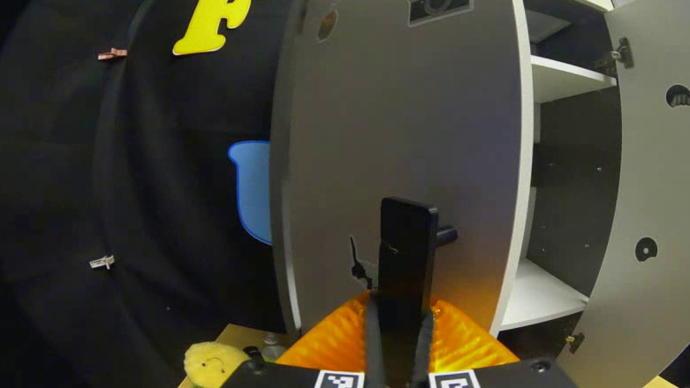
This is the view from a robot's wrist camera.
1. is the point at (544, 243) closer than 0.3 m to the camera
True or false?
false
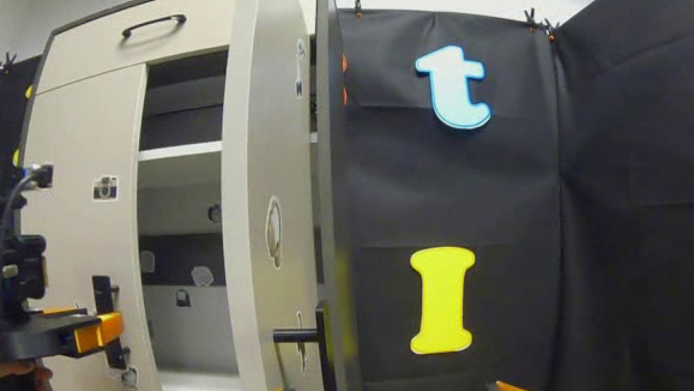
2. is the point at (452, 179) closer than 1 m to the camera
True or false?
true
